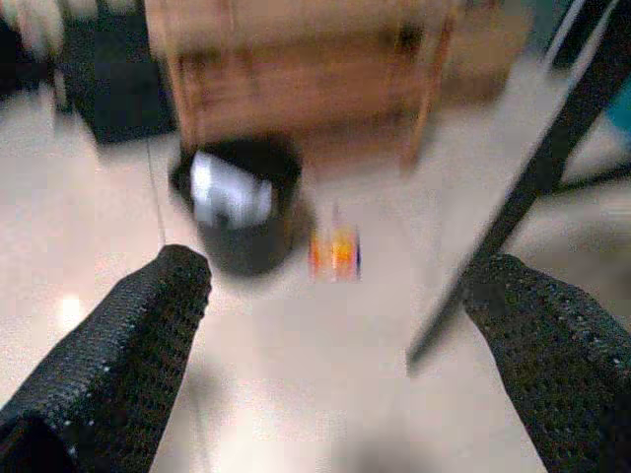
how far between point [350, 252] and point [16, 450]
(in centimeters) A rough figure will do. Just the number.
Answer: 87
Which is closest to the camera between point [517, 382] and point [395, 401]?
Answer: point [517, 382]
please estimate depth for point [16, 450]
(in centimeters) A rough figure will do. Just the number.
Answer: 5
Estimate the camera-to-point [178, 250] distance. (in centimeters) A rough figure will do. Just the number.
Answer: 9
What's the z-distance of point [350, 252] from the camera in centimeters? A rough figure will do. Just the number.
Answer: 91
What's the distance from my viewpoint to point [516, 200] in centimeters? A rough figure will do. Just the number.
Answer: 41
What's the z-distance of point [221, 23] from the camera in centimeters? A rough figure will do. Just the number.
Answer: 67
